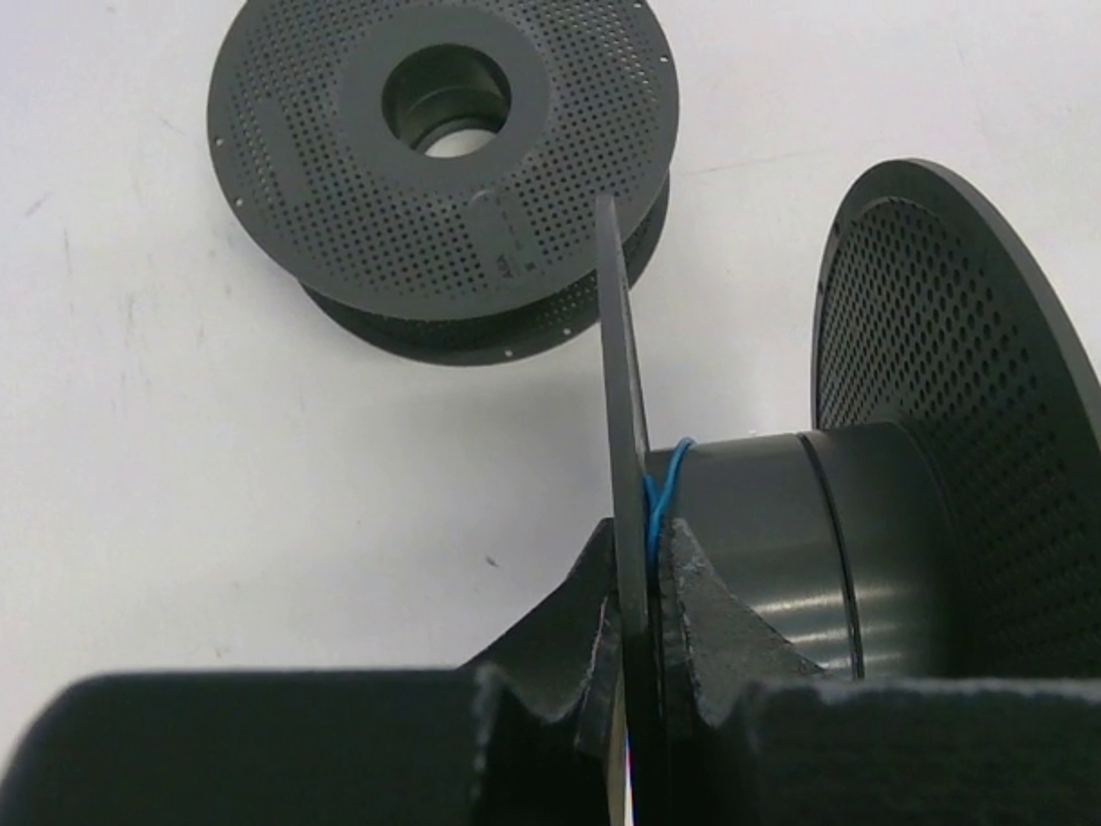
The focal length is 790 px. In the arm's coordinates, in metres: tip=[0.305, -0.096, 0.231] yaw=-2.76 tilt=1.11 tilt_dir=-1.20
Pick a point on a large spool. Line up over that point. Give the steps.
Large spool: pixel (430, 242)
Going straight down, the gripper lands at: (651, 591)
Error right in the picture ≈ -0.090 m
Error up in the picture ≈ 0.134 m
Picture right, in the arm's axes = (cos(yaw), sin(yaw)) = (cos(-2.76), sin(-2.76)) = (-0.928, -0.372)
Picture up, in the arm's axes = (-sin(yaw), cos(yaw)) = (0.372, -0.928)
Move = error right * picture right + error up * picture up = -0.090 * (-0.928, -0.372) + 0.134 * (0.372, -0.928) = (0.133, -0.091) m
Goal = tip + move = (0.305, -0.096) + (0.133, -0.091) = (0.438, -0.187) m
Length of the move = sqrt(0.133^2 + (-0.091)^2) = 0.161 m
Already lined up (within 0.02 m)? 0.161 >= 0.02, so no
